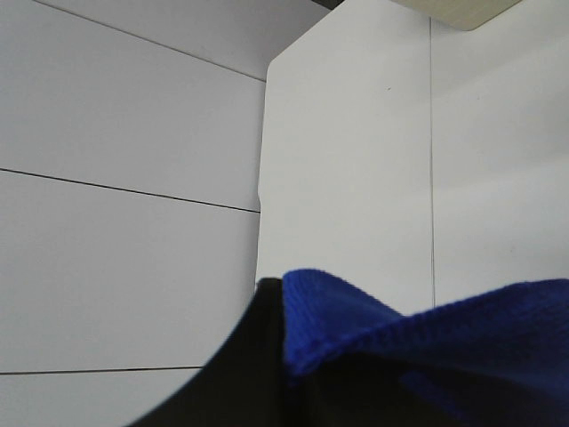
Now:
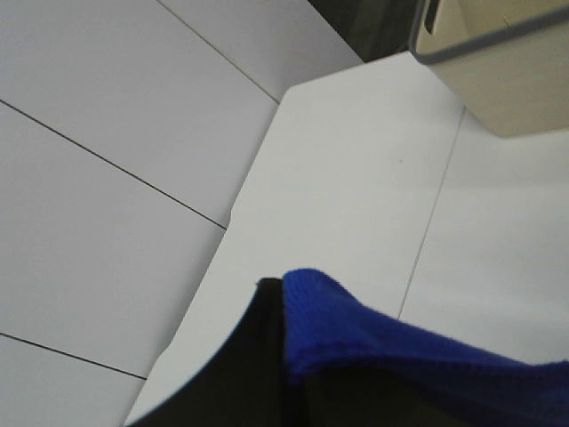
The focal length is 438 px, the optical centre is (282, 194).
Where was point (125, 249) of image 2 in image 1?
[178, 260]
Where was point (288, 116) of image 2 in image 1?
[277, 89]
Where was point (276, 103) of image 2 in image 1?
[263, 82]
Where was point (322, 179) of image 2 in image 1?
[326, 134]
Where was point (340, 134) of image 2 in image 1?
[329, 87]
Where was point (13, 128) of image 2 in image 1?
[44, 191]
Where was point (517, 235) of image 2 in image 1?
[512, 113]
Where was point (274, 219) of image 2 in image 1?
[297, 186]
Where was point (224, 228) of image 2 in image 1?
[258, 212]
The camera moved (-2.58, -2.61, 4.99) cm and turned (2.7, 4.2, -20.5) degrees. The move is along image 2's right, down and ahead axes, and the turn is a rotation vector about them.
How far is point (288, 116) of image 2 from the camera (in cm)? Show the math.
Same point in image 1: (277, 89)
Lens distortion: small
Corrected for the turn = (277, 89) rotated by (-2.7, -4.2, 20.5) degrees = (279, 109)
Parallax in x = 279 - 288 = -9 px, too small to triangulate
Depth ~ 120.6 cm
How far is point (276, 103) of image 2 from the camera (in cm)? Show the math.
Same point in image 1: (263, 82)
Lens distortion: small
Corrected for the turn = (263, 82) rotated by (-2.7, -4.2, 20.5) degrees = (268, 98)
Parallax in x = 268 - 276 = -8 px, too small to triangulate
Depth ~ 128.7 cm
